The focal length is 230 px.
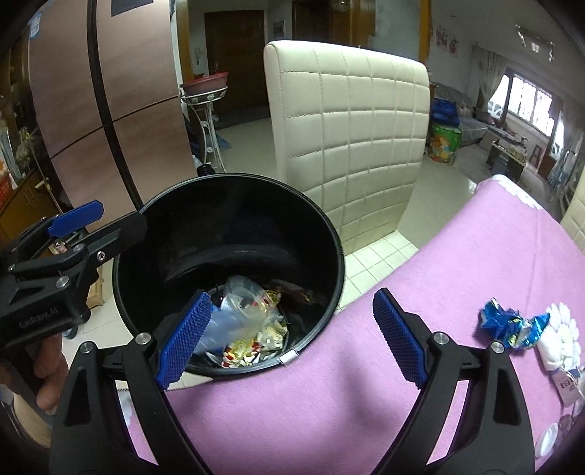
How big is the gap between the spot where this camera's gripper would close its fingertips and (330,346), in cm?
5.4

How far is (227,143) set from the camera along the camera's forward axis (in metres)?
2.40

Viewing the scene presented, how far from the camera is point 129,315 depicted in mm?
137

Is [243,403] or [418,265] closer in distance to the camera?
[243,403]

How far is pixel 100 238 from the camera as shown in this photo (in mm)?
85

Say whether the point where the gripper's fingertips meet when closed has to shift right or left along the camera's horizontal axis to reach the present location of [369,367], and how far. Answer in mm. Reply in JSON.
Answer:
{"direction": "right", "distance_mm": 54}

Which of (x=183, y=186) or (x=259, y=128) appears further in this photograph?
(x=259, y=128)

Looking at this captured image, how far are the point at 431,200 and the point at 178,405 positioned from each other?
1.96 m

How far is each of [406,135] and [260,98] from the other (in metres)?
3.88

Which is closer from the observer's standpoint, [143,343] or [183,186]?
[143,343]

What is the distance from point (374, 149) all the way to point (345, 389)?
416 mm

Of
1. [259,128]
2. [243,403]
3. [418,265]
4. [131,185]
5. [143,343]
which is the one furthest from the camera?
[259,128]

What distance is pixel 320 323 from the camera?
0.521ft

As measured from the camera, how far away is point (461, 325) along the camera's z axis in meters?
0.14

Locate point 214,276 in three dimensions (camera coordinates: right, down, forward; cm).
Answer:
(-13.3, 7.1, 36.3)

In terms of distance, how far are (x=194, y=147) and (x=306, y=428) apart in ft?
5.97

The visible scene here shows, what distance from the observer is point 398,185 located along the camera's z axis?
1.666ft

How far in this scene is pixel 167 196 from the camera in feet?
0.74

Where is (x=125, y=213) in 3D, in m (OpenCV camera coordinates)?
(-1.000, -0.128, 1.077)

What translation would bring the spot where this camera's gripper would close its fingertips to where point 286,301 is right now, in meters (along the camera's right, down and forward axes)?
(-0.011, 0.077, 0.243)

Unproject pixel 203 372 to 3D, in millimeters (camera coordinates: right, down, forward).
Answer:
(-60, 92, 123)

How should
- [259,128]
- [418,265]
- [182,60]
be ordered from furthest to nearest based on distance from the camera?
[259,128] > [182,60] > [418,265]

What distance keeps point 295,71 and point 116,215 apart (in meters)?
1.33

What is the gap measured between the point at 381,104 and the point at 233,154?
6.734 ft

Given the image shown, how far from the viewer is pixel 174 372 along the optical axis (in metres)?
0.06

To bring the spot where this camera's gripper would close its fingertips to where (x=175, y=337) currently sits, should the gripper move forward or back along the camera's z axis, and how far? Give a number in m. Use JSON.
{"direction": "back", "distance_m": 0.057}

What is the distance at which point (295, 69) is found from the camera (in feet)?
0.82
